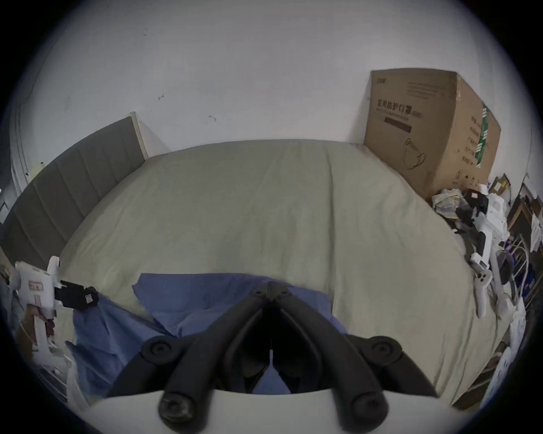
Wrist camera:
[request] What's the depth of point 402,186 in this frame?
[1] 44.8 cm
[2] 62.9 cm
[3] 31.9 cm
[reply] 1
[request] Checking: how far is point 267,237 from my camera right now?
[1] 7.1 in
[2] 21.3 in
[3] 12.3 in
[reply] 3
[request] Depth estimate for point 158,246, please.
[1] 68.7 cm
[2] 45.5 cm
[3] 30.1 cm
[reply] 3
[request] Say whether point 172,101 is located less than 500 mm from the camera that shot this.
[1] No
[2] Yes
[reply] 1
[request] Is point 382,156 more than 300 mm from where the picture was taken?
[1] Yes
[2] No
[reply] 1
